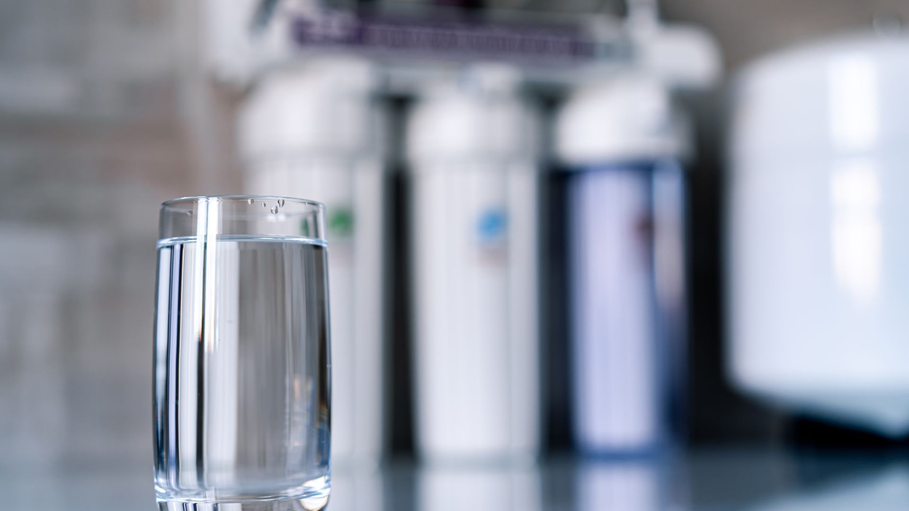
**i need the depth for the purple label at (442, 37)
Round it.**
90 centimetres

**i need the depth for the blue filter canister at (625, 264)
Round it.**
95 centimetres

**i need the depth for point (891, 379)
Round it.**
90 centimetres

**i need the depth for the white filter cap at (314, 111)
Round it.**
90 centimetres

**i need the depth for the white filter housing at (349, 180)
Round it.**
92 centimetres

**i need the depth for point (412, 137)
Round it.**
95 centimetres

